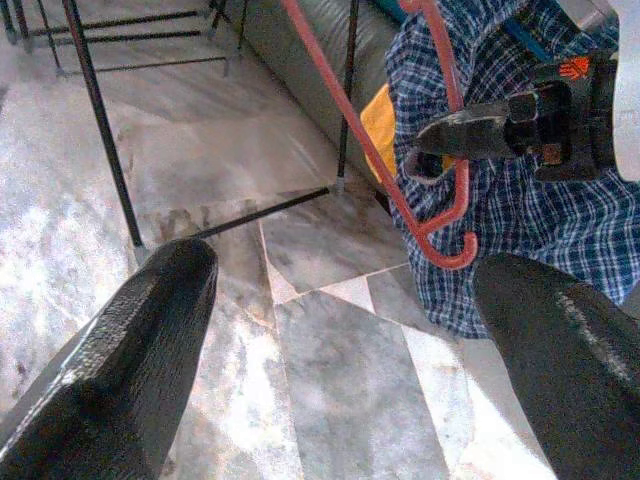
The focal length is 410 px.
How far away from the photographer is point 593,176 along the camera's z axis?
0.218 meters

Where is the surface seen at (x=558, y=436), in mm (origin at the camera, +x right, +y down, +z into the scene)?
(41, 34, 71)

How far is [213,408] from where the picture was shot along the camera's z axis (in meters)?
0.745

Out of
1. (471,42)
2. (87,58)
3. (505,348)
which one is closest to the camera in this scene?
(505,348)

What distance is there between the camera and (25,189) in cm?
88.1

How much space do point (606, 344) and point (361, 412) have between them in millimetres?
831

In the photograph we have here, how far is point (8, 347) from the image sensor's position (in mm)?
705

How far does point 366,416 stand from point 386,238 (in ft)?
1.540

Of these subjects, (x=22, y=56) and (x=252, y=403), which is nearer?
(x=252, y=403)

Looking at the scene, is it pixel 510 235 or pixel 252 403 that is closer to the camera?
pixel 510 235

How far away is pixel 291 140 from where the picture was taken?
1207 millimetres

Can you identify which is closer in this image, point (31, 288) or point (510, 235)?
point (510, 235)

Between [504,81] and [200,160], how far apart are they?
79.4 centimetres

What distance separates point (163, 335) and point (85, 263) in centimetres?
88.8

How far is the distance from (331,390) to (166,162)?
0.681 meters

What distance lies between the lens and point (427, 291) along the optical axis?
0.642m

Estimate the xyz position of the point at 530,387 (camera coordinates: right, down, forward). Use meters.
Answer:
(0.040, 0.029, 0.079)

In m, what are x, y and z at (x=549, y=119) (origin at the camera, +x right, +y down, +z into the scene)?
(0.123, -0.066, 0.219)

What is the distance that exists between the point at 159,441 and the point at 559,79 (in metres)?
0.243

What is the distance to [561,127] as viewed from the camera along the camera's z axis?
0.217 m

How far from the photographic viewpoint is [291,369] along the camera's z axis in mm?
830

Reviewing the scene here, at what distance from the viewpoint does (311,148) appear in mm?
1214

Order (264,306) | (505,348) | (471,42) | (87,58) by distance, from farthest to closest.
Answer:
(264,306) > (87,58) > (471,42) > (505,348)
